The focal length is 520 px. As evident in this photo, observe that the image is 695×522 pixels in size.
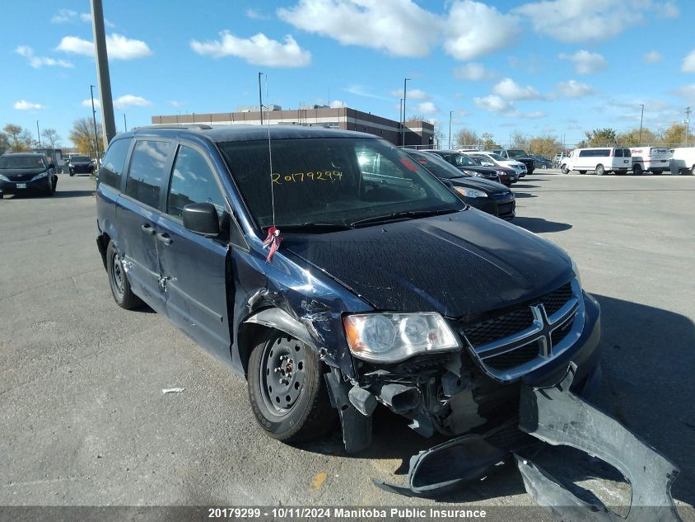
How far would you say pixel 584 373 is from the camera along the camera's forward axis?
9.63 ft

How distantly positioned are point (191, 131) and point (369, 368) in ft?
8.21

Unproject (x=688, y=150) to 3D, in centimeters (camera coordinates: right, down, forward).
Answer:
(2366, -767, 3592)

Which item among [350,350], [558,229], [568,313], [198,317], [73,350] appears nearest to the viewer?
[350,350]

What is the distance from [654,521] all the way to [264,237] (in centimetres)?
230

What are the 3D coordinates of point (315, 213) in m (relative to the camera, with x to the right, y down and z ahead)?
(-0.21, -0.31, 3.38)

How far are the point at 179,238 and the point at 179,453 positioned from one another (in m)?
1.48

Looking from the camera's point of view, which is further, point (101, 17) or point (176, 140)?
point (101, 17)

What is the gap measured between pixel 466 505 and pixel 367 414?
734mm

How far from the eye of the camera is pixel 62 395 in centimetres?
382

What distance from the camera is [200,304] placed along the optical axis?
360 cm

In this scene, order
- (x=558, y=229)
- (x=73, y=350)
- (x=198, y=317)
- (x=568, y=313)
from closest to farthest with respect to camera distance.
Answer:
(x=568, y=313) < (x=198, y=317) < (x=73, y=350) < (x=558, y=229)

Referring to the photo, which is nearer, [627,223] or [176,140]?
[176,140]

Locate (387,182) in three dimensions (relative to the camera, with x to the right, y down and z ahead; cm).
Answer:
(31, -61, 404)

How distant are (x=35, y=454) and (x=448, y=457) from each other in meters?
2.43

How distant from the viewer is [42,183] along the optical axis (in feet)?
63.7

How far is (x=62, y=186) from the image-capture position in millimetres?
26840

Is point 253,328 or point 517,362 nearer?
point 517,362

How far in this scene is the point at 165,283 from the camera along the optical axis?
410 cm

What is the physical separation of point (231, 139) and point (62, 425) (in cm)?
224

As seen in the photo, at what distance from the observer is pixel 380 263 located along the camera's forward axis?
2797 millimetres

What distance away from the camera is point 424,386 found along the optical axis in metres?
2.42

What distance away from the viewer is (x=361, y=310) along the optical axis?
2494mm
